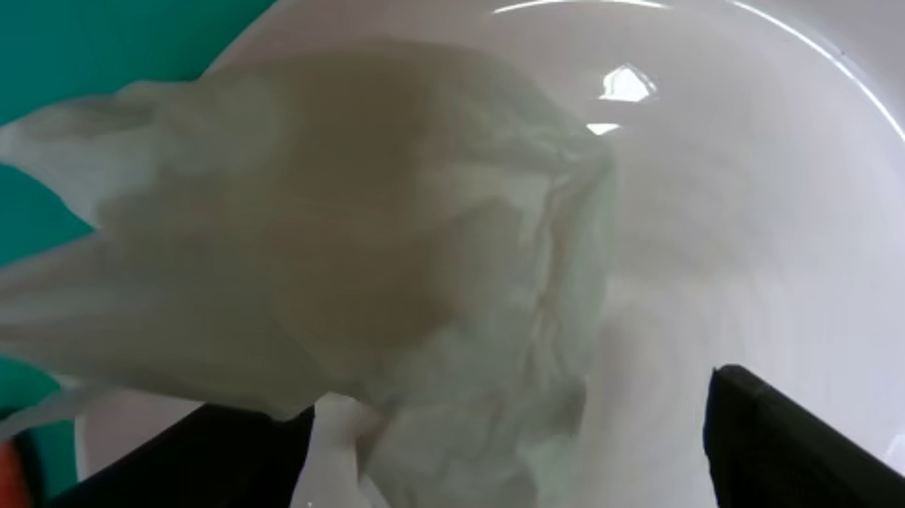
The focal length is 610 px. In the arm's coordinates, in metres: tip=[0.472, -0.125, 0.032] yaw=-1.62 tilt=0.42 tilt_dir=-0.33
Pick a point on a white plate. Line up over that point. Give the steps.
White plate: pixel (849, 255)
Spot straight below the gripper: (494, 348)
Gap right in the picture ~ 0.075 m
Gap up in the picture ~ 0.016 m
Picture right, in the arm's axes = (cos(yaw), sin(yaw)) = (cos(-1.62), sin(-1.62)) = (-0.049, -0.999)
Picture up, in the arm's axes = (-sin(yaw), cos(yaw)) = (0.999, -0.049)
Move = gap right * picture right + gap up * picture up = 0.075 * (-0.049, -0.999) + 0.016 * (0.999, -0.049) = (0.012, -0.076) m
Goal = tip + move = (0.472, -0.125) + (0.012, -0.076) = (0.484, -0.201) m
Distance to move = sqrt(0.012**2 + (-0.076)**2) = 0.077 m
Lined up already (within 0.02 m)? 0.077 >= 0.02, so no
